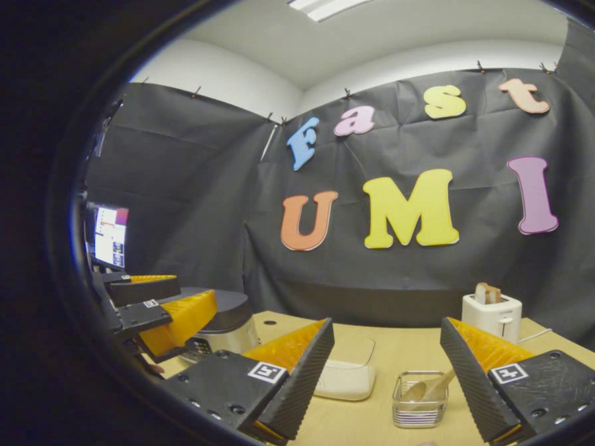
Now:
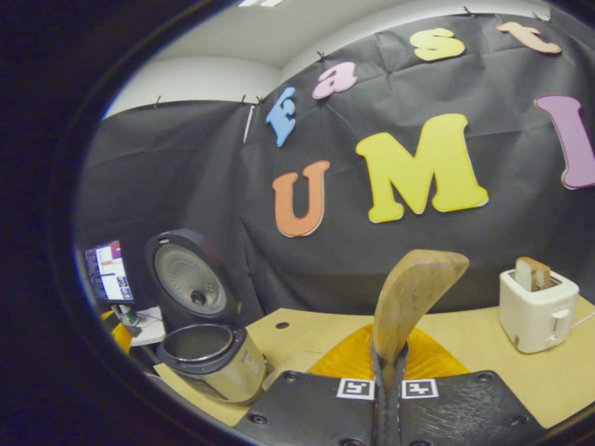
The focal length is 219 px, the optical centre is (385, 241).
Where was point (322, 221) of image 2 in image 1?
[324, 240]
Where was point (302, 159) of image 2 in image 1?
[315, 186]
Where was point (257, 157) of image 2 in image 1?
[273, 174]
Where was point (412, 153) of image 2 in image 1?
[406, 198]
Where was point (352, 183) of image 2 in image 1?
[354, 214]
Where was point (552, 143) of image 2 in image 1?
[515, 197]
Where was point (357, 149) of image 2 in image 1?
[364, 187]
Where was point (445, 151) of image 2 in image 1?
[432, 199]
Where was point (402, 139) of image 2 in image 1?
[400, 185]
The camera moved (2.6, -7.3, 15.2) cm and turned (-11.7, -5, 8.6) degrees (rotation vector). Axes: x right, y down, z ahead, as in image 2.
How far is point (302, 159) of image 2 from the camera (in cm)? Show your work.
Same point in image 1: (315, 186)
Lens distortion: too large to triangulate
Estimated depth ≈ 79.1 cm
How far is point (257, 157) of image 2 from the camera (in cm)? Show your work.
Same point in image 1: (273, 174)
Lens distortion: too large to triangulate
Estimated depth ≈ 91.3 cm
